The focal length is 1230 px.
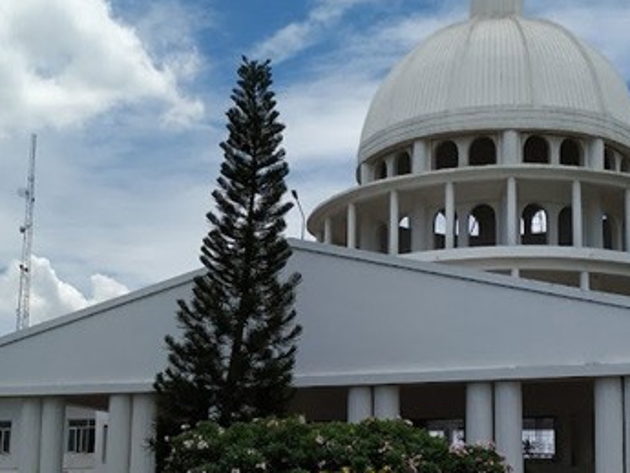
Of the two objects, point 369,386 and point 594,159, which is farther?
point 594,159

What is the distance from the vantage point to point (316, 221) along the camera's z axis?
34.4m

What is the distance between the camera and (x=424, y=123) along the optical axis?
31.4 m

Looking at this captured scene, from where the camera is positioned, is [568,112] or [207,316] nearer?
[207,316]

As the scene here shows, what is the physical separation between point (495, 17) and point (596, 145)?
17.0ft

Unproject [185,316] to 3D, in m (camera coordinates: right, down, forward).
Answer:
(-2.57, 1.59, 24.29)

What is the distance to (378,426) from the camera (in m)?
17.4

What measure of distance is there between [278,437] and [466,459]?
8.72 ft

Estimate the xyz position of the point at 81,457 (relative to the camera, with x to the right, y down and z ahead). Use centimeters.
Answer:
(-725, 685, 3787)

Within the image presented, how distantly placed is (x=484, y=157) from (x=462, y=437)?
7.84 m

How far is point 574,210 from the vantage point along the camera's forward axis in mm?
29530

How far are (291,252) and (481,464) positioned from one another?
8755mm

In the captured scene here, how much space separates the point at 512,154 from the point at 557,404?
6.58 meters

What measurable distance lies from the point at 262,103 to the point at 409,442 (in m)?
9.74

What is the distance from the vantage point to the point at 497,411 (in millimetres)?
22989

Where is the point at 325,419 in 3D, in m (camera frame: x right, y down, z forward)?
(0.26, 4.35, 29.14)

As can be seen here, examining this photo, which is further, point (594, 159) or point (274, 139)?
point (594, 159)

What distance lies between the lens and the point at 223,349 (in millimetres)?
24591

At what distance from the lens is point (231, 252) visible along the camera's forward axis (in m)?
24.5

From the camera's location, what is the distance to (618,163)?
32391mm

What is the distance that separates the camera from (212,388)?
24.0 metres
